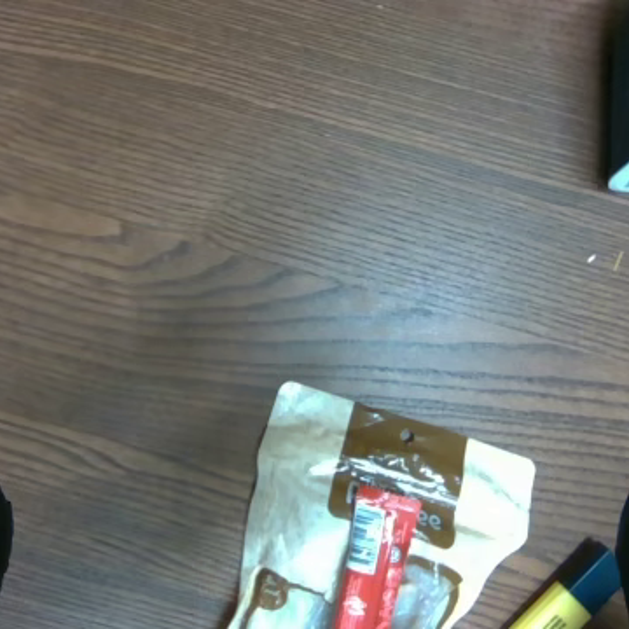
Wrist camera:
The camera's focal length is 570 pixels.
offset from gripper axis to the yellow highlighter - right: 15.6 centimetres / down: 20.1 centimetres
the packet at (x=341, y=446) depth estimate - 31.5 centimetres
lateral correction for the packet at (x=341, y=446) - right
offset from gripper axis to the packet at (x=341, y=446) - right: 1.9 centimetres / down: 13.1 centimetres
